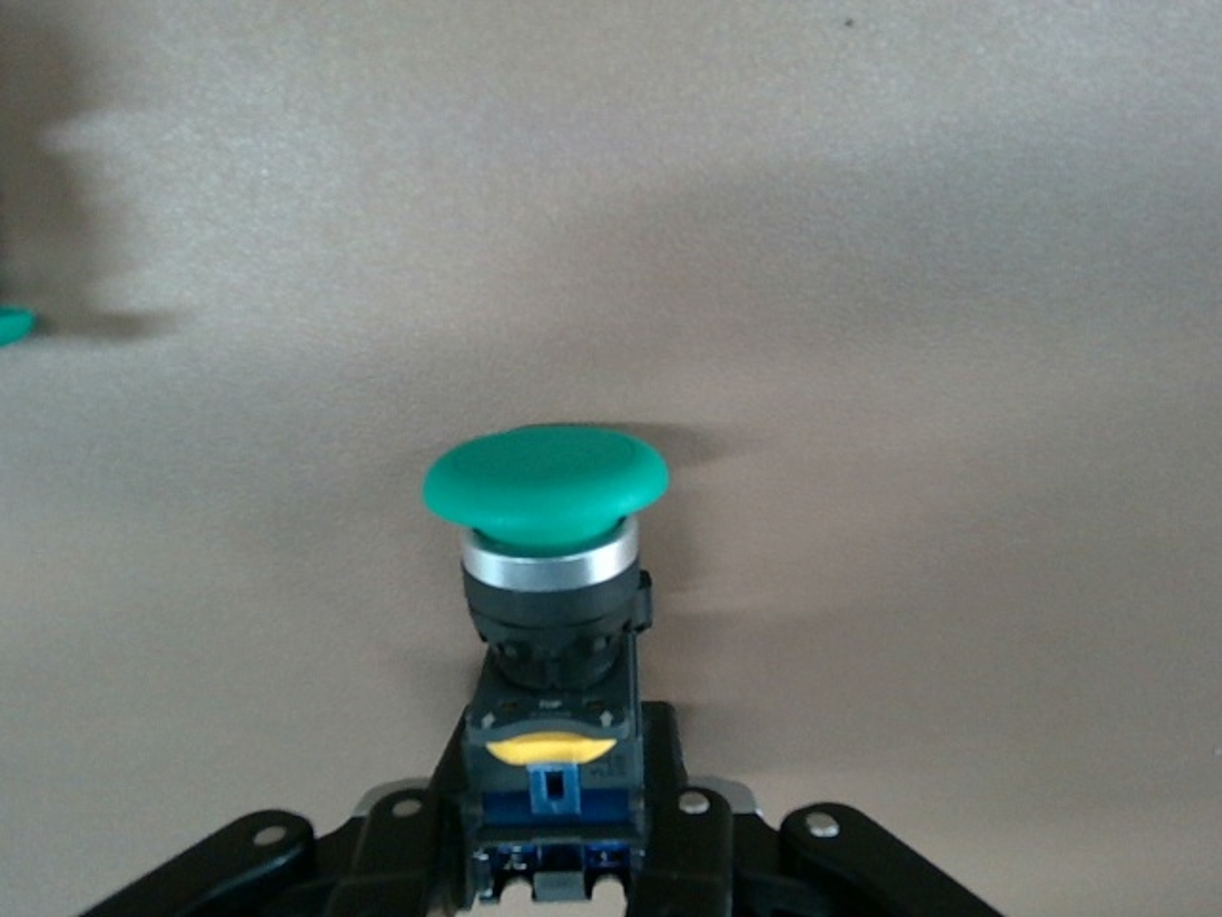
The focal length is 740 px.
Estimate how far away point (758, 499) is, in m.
0.139
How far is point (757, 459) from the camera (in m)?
0.137
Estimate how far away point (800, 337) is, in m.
0.130
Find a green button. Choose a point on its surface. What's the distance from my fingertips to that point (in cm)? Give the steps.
Where the fingertips would meet: at (570, 746), depth ≈ 16.4 cm
Green button: at (541, 488), depth ≈ 11.0 cm
Ahead = object depth - fingertip depth = 11.0 - 16.4 = -5.4 cm
Right of the fingertips ≈ -0.1 cm
Down from the fingertips ≈ -5.9 cm
Distance = √(ahead² + right² + down²) = √((-5.4)² + (-0.1)² + (-5.9)²) = 8.0 cm
